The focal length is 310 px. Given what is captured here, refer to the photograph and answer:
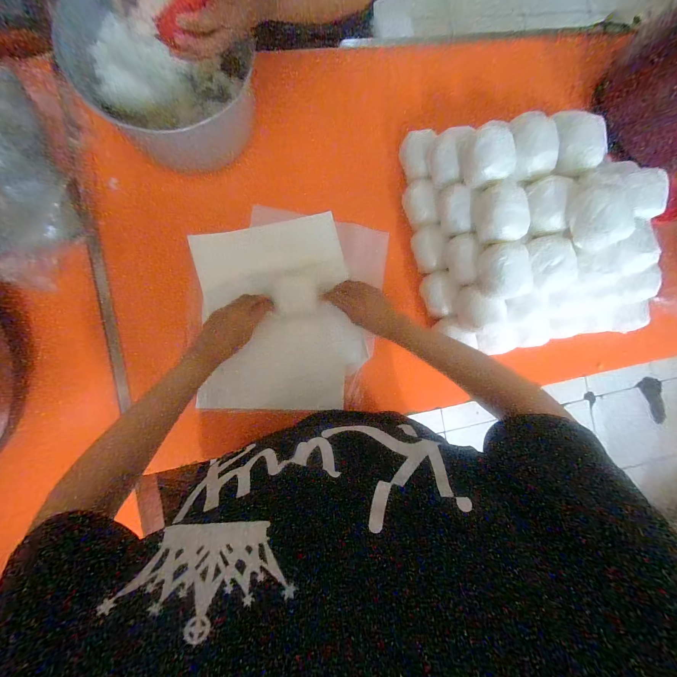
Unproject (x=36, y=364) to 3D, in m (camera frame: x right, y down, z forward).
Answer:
(-0.449, 0.039, 0.454)

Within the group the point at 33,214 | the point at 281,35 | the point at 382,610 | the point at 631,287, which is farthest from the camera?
the point at 281,35

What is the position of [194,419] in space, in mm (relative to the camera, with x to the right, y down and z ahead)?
(-190, 106, 401)

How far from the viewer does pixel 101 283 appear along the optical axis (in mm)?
478

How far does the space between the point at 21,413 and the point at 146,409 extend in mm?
233

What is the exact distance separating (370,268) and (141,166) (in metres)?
0.41

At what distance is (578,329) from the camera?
51.1 centimetres

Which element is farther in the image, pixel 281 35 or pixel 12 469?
pixel 281 35

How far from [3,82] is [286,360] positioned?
1.857 feet

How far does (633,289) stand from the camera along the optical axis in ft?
1.53

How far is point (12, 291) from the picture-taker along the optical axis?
41.6cm

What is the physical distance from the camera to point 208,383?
16.71 inches

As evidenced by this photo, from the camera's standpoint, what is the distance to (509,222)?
424 mm

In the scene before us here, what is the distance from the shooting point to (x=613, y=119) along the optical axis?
1.779 ft

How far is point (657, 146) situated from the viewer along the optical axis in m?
0.49

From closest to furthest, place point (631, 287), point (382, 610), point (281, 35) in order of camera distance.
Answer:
point (382, 610)
point (631, 287)
point (281, 35)

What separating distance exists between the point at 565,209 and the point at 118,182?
665mm

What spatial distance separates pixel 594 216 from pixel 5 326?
2.648ft

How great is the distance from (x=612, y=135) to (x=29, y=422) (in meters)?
1.07

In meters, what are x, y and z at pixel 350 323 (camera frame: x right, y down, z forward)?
(0.019, -0.025, 0.510)

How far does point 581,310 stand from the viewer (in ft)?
1.60

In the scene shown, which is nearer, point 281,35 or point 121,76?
point 121,76

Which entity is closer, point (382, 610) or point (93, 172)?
point (382, 610)
